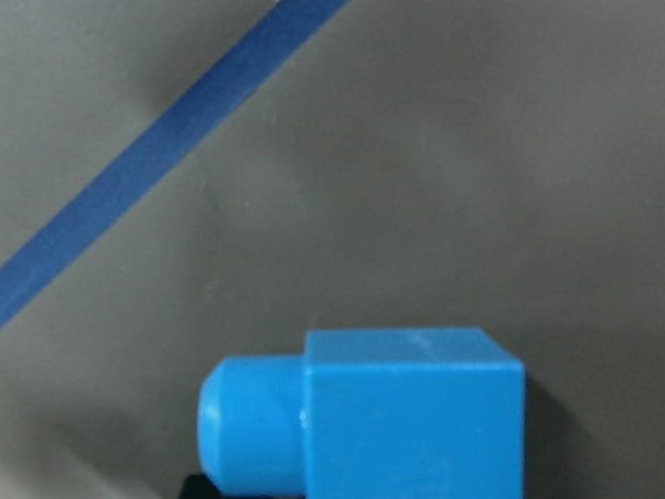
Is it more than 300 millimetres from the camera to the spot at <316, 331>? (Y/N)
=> N
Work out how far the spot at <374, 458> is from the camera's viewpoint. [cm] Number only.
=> 12
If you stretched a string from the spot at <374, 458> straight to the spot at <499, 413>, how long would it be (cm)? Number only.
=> 2
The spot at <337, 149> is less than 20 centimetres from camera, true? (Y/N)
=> Y
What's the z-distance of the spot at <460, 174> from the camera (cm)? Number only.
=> 15
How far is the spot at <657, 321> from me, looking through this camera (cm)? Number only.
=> 16
